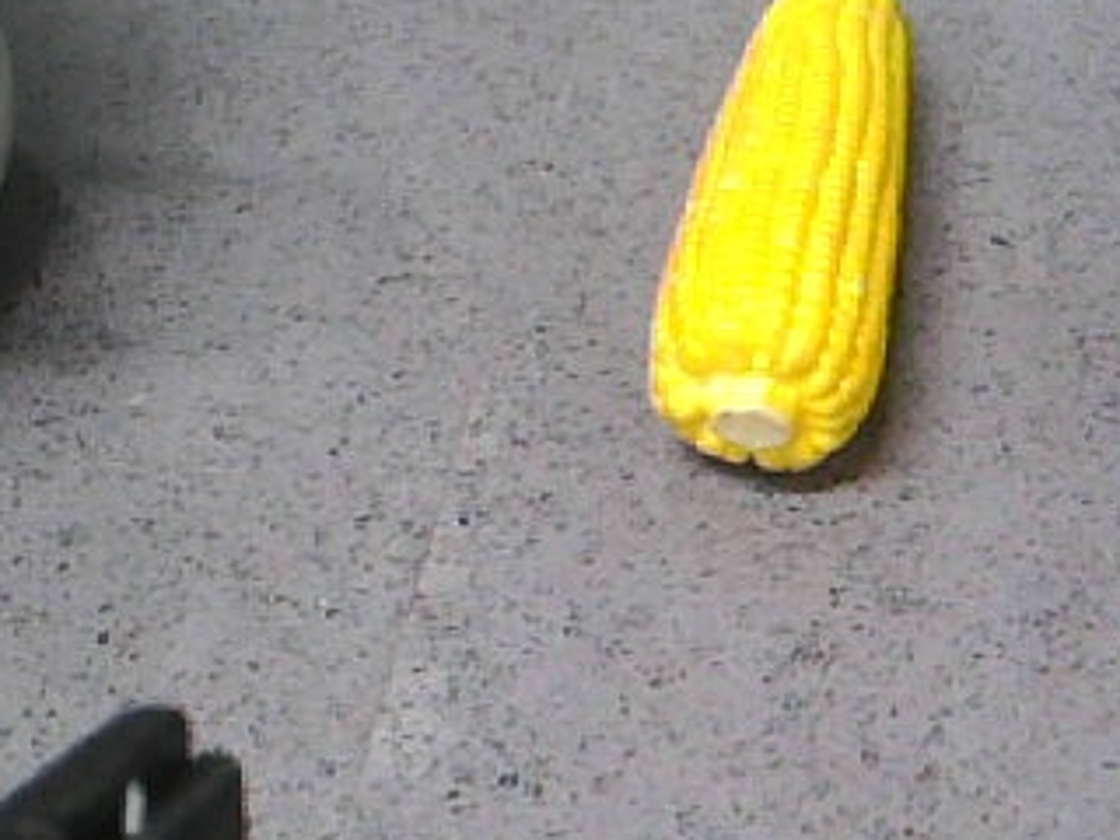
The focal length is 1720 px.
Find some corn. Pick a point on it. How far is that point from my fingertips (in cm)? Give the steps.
Where the fingertips would meet: pixel (806, 817), depth ≈ 11.7 cm
Corn: pixel (768, 330), depth ≈ 35.6 cm
Ahead = object depth - fingertip depth = 35.6 - 11.7 = 23.9 cm
Right of the fingertips ≈ -0.2 cm
Down from the fingertips ≈ -3.5 cm
Straight-line distance = √(ahead² + right² + down²) = √(23.9² + (-0.2)² + (-3.5)²) = 24.2 cm
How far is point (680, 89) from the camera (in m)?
0.488
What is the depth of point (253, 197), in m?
0.459
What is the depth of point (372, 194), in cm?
45.8
